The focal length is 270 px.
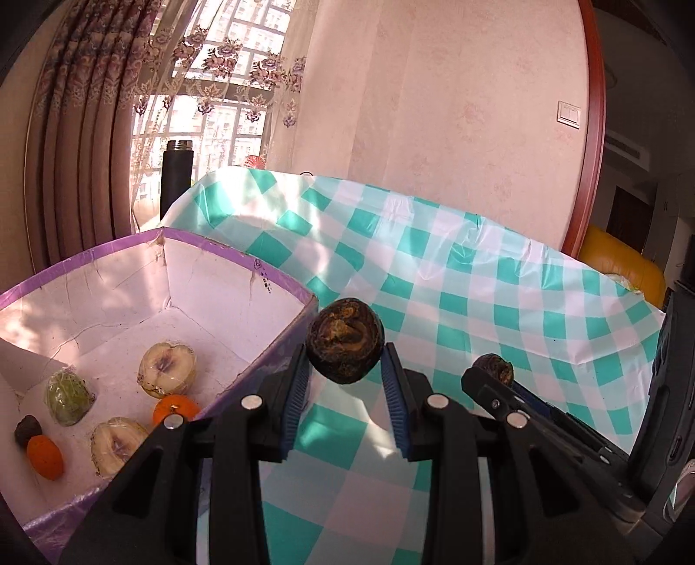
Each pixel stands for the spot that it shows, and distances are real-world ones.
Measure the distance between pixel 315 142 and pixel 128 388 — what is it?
107.6 cm

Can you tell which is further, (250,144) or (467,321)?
(250,144)

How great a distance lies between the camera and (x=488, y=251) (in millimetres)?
510

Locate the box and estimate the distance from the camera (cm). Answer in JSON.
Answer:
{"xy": [244, 256], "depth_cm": 24.2}

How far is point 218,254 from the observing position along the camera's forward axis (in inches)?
10.14

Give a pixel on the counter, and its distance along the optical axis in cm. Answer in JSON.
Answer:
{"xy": [477, 277], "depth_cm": 51.1}

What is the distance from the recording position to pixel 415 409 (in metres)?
0.071

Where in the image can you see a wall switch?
(570, 114)

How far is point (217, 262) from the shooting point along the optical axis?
261 mm

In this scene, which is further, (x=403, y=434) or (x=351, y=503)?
(x=351, y=503)

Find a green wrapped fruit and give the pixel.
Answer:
(70, 395)

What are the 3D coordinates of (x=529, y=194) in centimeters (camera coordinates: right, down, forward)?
(62.9, -31.5, 73.1)

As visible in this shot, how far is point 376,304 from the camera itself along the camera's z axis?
44.5cm

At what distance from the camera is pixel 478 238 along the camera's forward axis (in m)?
0.509

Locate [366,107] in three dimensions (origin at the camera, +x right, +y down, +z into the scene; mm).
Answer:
(74, -672, 847)

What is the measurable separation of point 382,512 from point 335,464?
0.059 meters

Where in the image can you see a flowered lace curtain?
[225, 74]

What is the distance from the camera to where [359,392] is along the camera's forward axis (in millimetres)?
270

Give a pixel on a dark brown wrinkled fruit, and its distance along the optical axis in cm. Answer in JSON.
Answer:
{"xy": [344, 342], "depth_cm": 10.7}

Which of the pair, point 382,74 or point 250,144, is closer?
point 382,74

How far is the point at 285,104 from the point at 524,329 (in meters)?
1.216

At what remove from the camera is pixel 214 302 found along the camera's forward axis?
28.1cm

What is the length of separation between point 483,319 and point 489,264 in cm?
13.1
